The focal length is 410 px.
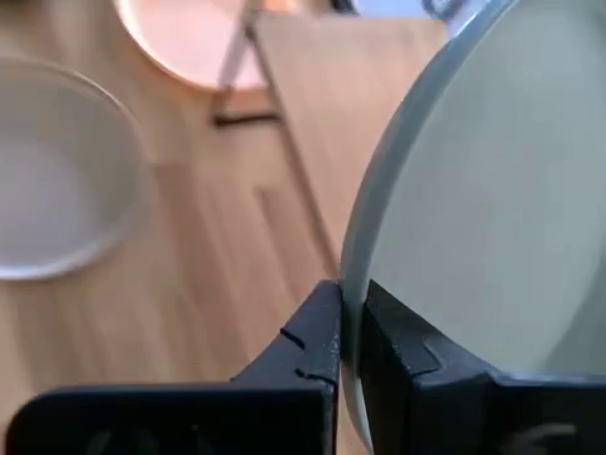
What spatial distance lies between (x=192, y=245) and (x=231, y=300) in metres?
0.063

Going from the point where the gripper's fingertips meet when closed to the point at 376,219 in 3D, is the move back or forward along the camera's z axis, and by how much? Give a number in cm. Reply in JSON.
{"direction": "back", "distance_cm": 1.9}

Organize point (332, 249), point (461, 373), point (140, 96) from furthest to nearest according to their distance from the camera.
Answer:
point (140, 96)
point (332, 249)
point (461, 373)

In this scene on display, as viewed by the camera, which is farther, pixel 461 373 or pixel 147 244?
pixel 147 244

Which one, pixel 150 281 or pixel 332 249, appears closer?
pixel 332 249

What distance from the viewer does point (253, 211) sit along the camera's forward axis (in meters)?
0.420

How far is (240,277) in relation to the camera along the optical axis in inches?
15.65

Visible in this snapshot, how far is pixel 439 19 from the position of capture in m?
0.385

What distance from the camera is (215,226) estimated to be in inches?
15.74

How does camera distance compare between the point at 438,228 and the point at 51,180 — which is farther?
the point at 51,180

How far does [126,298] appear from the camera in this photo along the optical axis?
0.352 m

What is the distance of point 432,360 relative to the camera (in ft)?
0.209

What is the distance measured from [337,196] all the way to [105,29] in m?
0.304

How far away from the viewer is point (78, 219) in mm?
352

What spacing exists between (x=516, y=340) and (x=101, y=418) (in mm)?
165

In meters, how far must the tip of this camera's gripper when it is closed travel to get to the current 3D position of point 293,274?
0.314

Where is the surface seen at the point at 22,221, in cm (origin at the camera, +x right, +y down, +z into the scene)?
(-23.0, -0.5, 33.4)

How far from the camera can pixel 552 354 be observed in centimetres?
17.3

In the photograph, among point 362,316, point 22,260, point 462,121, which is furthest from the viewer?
point 22,260

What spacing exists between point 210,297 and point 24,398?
0.517 feet

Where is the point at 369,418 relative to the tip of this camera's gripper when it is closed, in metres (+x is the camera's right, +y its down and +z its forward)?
(0.002, 0.021, -0.025)

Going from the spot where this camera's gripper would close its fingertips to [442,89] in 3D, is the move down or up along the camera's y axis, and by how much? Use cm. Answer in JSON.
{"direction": "up", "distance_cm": 4.9}

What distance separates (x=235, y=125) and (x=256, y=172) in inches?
2.19

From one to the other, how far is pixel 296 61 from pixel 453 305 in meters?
0.229

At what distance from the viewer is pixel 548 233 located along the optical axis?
15.3 centimetres

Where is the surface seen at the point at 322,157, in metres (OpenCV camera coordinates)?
(0.014, -0.050, 0.291)

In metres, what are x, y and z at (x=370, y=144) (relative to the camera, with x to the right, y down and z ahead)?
(0.051, -0.063, 0.310)
